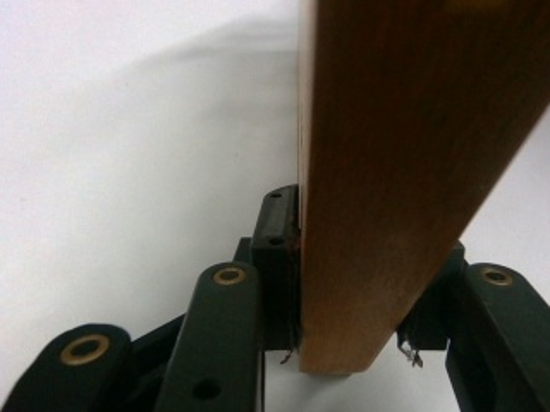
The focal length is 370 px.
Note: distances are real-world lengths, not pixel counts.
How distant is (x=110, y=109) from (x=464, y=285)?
0.169m

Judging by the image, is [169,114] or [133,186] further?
[169,114]

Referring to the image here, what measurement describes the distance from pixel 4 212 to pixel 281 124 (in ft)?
0.374

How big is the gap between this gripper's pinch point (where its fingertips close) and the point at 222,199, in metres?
0.055

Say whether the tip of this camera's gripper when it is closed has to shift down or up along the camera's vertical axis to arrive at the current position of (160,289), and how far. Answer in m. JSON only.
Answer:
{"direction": "down", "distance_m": 0.020}

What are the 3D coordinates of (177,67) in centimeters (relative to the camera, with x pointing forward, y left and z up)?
(20.0, 5.0, 7.2)

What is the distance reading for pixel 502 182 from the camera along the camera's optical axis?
156 millimetres

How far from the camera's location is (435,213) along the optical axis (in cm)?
4.8

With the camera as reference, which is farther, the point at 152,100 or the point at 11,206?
the point at 152,100

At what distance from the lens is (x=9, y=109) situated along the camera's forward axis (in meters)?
0.179

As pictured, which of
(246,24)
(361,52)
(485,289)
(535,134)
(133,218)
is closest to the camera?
(361,52)

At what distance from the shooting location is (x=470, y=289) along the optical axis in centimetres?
6.7

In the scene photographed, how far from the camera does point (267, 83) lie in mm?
194

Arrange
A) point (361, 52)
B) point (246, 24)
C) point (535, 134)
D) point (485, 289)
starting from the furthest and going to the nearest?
1. point (246, 24)
2. point (535, 134)
3. point (485, 289)
4. point (361, 52)

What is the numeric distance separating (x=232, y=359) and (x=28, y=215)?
12.5 cm

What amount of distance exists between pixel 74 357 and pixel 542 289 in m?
0.143

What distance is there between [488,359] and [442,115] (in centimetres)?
4.3

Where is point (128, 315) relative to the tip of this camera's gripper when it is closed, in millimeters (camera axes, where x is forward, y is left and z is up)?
(10, 65, -27)

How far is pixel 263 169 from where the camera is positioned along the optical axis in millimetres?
159

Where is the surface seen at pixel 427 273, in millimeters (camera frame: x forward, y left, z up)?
(59, -25, -11)

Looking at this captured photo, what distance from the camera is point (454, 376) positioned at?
7.1cm

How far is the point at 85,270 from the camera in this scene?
0.430 ft

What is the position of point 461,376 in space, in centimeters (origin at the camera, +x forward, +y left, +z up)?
(6.8, -3.6, -3.3)

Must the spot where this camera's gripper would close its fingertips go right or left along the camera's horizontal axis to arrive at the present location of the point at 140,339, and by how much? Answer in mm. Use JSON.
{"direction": "left", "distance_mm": 43}

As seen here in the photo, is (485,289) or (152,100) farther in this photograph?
(152,100)

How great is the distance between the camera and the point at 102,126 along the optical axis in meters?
0.173

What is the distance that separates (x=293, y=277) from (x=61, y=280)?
0.298 feet
